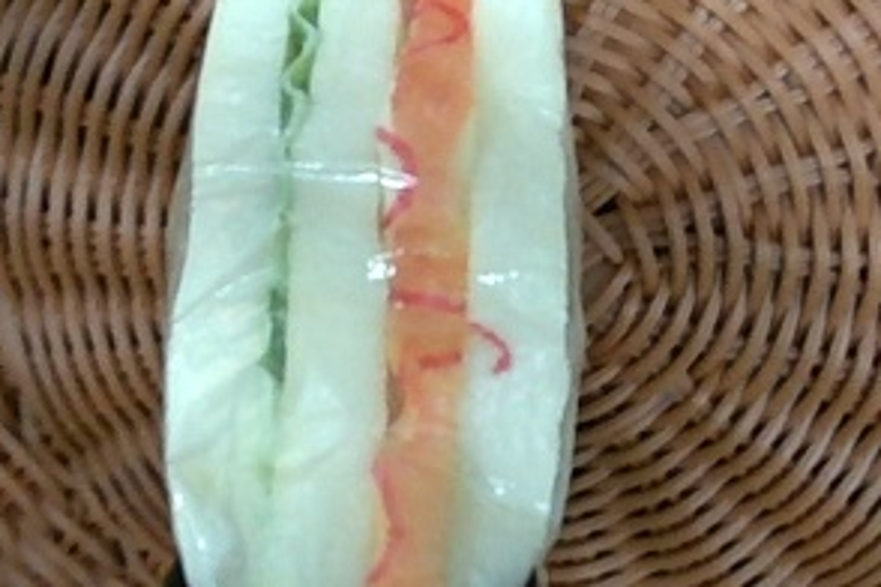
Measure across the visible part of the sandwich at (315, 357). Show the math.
True size ~ 4.9 cm
Endpoints: (166, 357), (579, 357)
Size in the image = 579 - 166 = 413 px
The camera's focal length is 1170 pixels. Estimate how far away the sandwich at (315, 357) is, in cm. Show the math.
Distance from the camera = focal length * true size / size in the image = 1170 * 4.9 / 413 = 13.9 cm
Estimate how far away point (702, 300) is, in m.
0.216
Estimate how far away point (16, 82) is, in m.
0.220
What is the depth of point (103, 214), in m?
0.224
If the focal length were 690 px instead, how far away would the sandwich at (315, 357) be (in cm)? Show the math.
Distance from the camera = focal length * true size / size in the image = 690 * 4.9 / 413 = 8.2 cm
